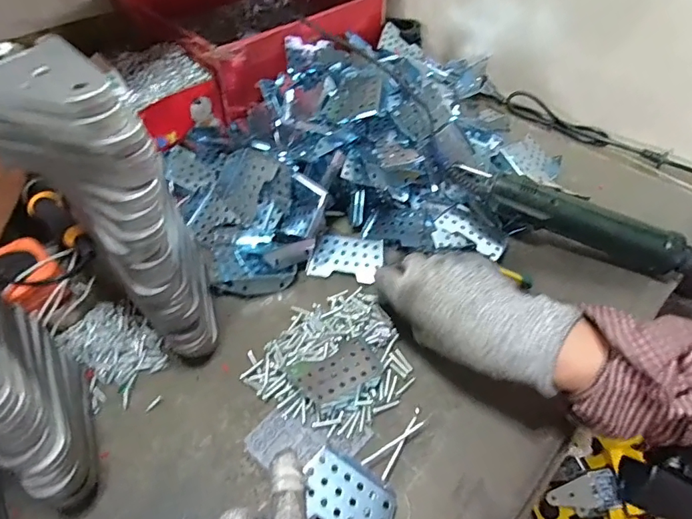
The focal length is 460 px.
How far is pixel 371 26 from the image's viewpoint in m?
0.687

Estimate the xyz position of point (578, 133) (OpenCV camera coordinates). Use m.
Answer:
(0.309, -0.167, 0.608)

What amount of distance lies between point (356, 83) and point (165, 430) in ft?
1.274

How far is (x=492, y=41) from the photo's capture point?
2.169 ft

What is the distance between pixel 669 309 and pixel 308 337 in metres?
1.328

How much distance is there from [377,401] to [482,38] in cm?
56.0

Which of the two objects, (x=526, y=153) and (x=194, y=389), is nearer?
(x=194, y=389)

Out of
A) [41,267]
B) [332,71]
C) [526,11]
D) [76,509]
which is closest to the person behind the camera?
[76,509]

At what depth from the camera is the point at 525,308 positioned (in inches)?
12.13

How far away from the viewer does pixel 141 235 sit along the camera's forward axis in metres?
0.285

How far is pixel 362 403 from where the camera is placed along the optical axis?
1.174ft

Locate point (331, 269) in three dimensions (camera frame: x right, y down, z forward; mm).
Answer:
(-14, 10, 444)

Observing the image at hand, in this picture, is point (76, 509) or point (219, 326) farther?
point (219, 326)

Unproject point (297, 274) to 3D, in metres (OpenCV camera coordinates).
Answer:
(-0.047, 0.014, 0.441)

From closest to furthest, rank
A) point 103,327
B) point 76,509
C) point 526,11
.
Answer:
point 76,509 → point 103,327 → point 526,11

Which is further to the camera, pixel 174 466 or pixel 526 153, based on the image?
pixel 526 153

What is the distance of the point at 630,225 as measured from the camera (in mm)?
434

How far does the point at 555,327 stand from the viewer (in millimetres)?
293

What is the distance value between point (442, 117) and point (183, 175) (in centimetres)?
29.3

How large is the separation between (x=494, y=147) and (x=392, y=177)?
0.155m

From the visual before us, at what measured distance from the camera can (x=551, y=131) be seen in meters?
0.612

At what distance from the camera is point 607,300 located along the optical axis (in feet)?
1.432

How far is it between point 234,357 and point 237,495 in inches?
4.28
